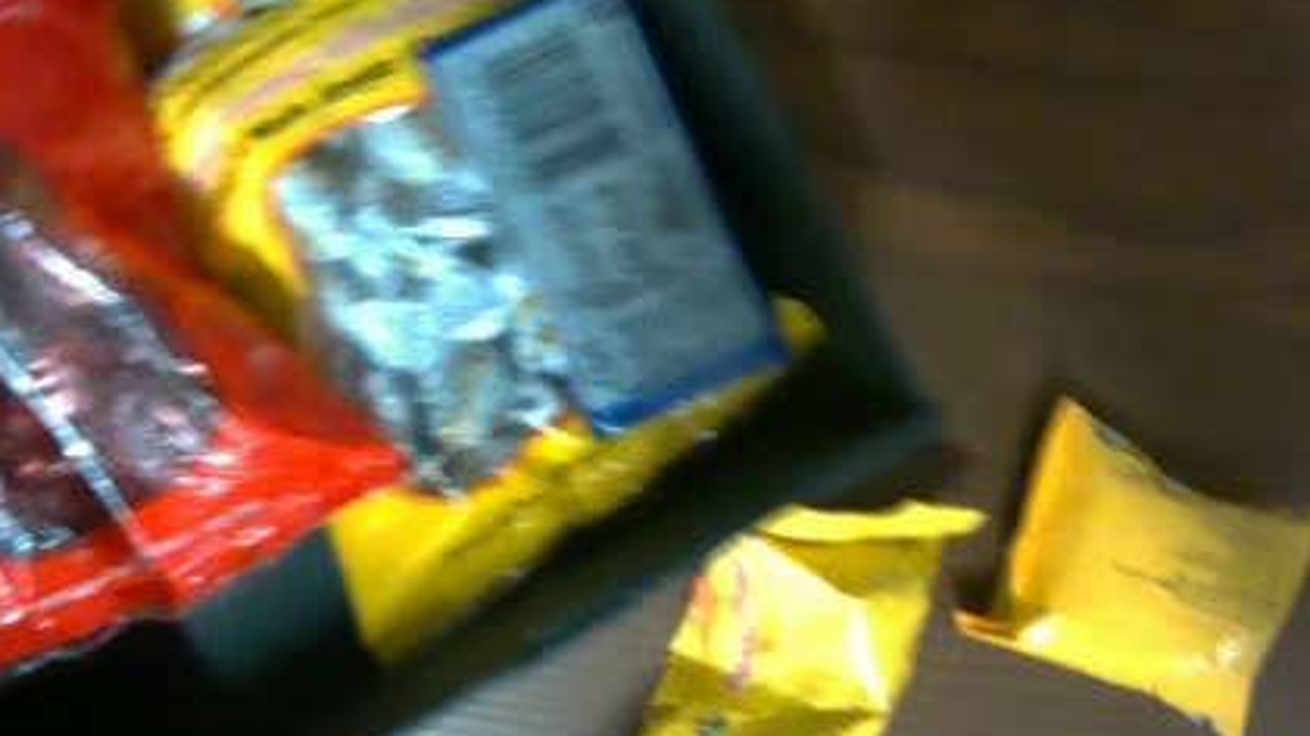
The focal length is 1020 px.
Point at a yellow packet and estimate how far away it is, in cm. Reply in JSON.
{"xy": [1155, 572], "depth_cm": 22.7}
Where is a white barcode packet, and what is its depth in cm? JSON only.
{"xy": [559, 116], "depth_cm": 17.3}
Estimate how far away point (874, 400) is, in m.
0.178
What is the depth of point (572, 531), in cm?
20.6
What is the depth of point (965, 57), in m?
0.239
